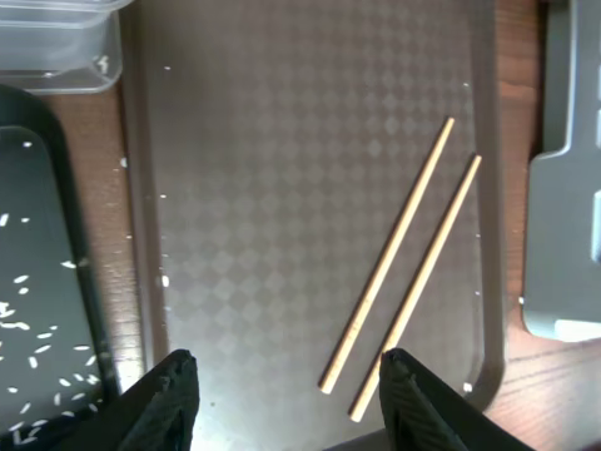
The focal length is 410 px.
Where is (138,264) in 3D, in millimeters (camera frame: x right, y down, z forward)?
(-94, 23, 232)

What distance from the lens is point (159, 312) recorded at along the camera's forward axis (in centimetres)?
23.9

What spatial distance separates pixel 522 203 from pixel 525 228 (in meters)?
0.024

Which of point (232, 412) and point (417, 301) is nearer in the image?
point (232, 412)

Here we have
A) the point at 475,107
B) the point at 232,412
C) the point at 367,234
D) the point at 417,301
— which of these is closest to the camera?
the point at 232,412

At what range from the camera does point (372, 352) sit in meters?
0.313

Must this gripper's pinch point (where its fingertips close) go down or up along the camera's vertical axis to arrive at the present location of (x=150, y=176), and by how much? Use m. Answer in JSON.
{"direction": "up", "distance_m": 0.063}

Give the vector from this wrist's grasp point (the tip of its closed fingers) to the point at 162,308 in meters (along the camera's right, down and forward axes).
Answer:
(-0.078, 0.016, 0.145)

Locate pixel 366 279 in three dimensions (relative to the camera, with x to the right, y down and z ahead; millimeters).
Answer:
(49, 41, 309)

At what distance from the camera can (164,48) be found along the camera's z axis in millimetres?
238

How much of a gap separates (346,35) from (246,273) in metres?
0.186

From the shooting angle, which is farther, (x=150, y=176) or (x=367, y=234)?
(x=367, y=234)

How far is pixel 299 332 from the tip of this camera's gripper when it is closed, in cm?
19.3

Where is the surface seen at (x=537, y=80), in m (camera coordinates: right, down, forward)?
(0.229, -0.140, 0.399)

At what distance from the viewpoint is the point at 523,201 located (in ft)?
1.287

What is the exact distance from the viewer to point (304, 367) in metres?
0.286

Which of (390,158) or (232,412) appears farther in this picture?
(390,158)

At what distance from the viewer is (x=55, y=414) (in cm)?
21.4

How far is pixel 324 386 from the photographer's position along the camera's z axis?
0.294 m

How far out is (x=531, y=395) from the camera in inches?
15.86

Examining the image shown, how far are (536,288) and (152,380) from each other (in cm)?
39.3

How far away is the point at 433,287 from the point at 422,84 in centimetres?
16.6

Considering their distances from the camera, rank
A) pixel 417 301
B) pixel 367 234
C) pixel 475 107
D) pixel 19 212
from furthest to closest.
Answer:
1. pixel 475 107
2. pixel 417 301
3. pixel 367 234
4. pixel 19 212

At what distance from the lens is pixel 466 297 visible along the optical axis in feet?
1.177

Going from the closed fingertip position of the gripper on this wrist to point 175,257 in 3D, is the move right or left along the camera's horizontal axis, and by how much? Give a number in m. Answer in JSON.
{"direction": "left", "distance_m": 0.071}

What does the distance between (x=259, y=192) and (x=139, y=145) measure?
3.12 inches

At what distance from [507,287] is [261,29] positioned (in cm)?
31.0
